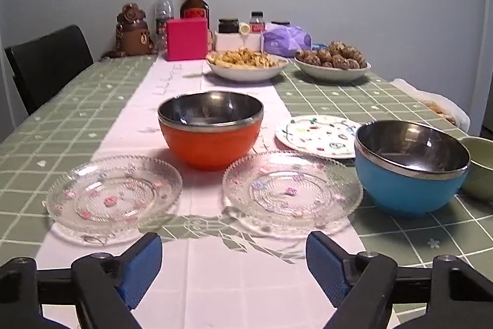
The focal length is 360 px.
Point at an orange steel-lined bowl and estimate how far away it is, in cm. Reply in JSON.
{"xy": [210, 129], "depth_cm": 36.9}
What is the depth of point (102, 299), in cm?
7.4
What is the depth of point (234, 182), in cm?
38.8
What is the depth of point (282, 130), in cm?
50.9
